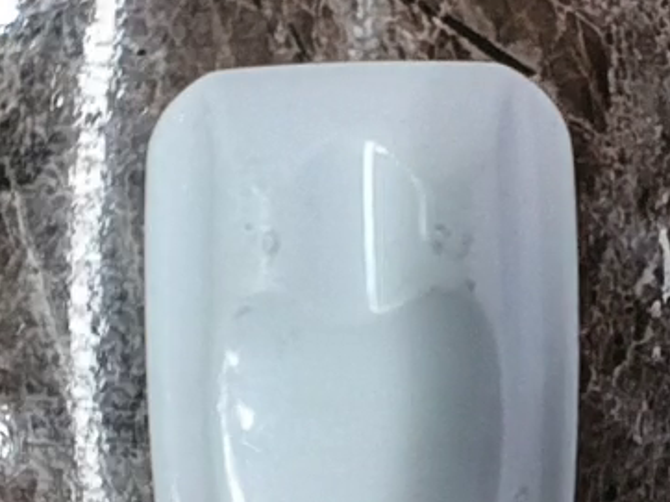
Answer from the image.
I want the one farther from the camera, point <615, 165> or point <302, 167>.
point <615, 165>

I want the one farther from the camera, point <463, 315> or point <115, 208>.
point <115, 208>

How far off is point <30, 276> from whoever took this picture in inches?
3.7 in

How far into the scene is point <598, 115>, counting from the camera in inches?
3.9 in

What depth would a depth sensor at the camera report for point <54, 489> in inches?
3.7 in

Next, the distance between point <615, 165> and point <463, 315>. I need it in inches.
1.9 in

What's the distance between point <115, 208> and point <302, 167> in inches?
1.5 in

